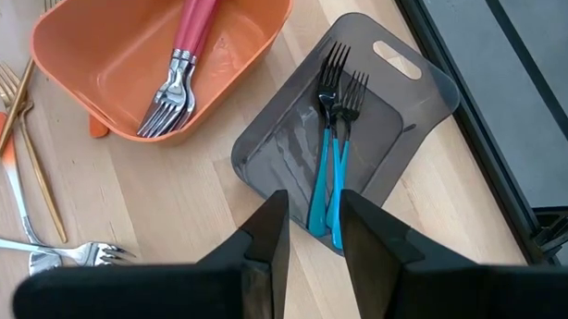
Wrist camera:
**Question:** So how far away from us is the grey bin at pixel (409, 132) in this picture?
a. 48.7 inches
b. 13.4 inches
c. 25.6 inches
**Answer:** b

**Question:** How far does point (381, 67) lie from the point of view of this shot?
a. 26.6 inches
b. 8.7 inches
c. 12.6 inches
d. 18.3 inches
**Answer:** c

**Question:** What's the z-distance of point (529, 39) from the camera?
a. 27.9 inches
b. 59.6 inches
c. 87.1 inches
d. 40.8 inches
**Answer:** b

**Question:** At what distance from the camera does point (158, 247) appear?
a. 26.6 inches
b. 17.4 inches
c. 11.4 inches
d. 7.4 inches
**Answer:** c

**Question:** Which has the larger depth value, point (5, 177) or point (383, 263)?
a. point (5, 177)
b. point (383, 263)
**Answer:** a

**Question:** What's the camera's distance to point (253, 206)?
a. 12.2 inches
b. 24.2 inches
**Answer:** a

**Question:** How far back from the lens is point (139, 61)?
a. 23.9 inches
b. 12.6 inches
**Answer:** b

